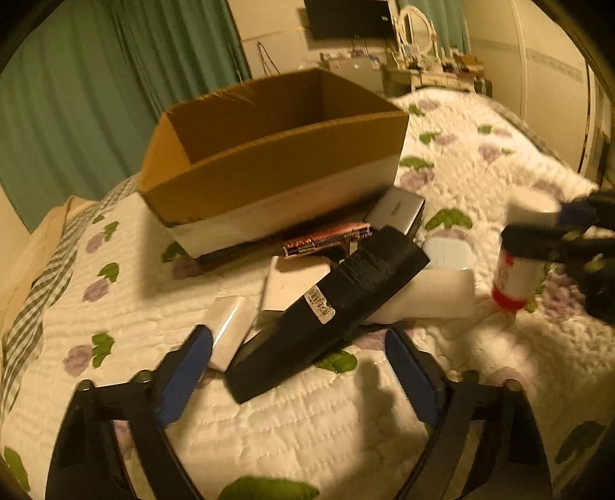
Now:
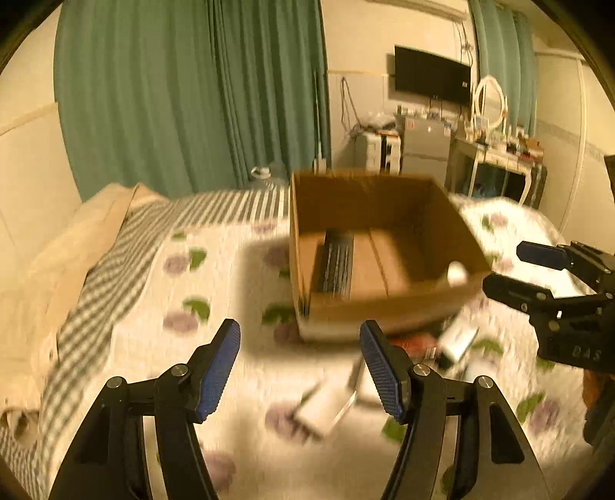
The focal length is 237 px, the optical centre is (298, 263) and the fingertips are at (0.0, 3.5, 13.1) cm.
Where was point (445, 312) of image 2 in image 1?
[373, 186]
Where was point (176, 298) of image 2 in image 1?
[93, 271]
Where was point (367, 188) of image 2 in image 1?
[247, 96]
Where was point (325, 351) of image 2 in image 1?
[229, 274]
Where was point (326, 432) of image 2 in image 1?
[228, 362]
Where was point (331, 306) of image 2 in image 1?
[166, 181]
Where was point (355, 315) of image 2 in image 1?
[219, 199]
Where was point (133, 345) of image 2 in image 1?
[58, 326]
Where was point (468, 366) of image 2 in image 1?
[426, 242]
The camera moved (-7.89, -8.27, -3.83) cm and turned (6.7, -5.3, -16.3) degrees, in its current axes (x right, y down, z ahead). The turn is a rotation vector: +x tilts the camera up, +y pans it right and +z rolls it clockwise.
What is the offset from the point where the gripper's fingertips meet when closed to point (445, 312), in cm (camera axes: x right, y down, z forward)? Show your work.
Same point in image 1: (373, 186)
Lens distortion: too large to triangulate
Depth ~ 22.8 cm
Right of the camera ~ 16.7 cm
Down from the camera ~ 5.6 cm
Offset = (right, down, depth) - fingertips = (16.7, 5.6, 22.8) - (0.0, 3.5, 13.1) = (16.7, 2.1, 9.7) cm
Between the fingers? no
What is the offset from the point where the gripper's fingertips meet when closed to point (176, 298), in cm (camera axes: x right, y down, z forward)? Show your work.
Same point in image 1: (93, 271)
Lens distortion: too large to triangulate
Depth ~ 28.8 cm
Right of the camera ~ -16.5 cm
Down from the camera ~ 4.7 cm
Offset = (right, down, depth) - fingertips = (-16.5, 4.7, 28.8) - (0.0, 3.5, 13.1) = (-16.5, 1.2, 15.7) cm
Between the fingers? no
